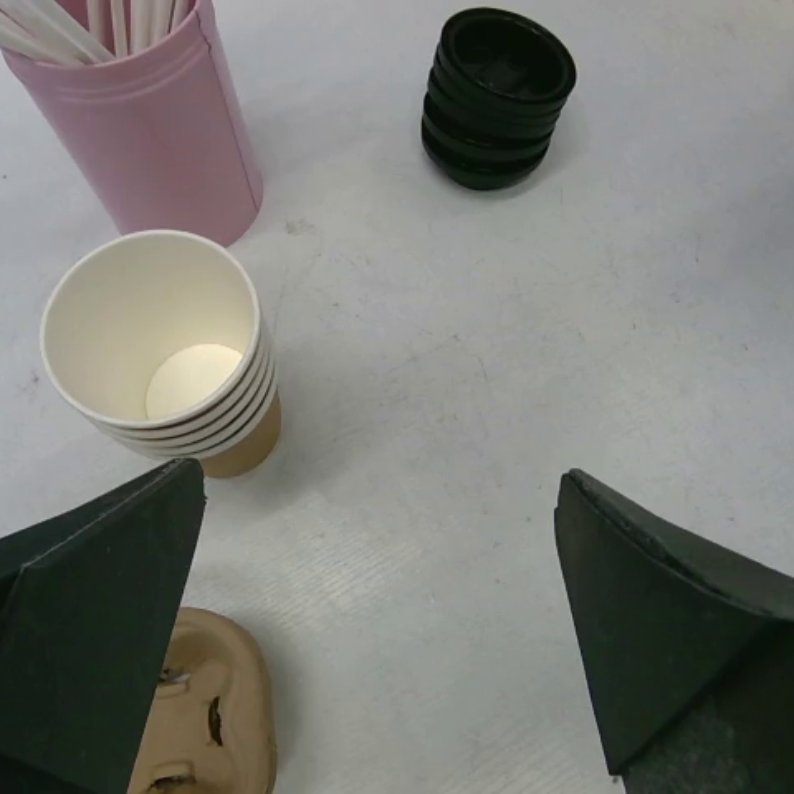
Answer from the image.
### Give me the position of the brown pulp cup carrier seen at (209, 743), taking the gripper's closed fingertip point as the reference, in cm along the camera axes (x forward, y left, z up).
16.0, 8.6, -14.6

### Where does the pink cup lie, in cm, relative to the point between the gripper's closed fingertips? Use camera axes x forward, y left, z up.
17.5, 12.0, 15.9

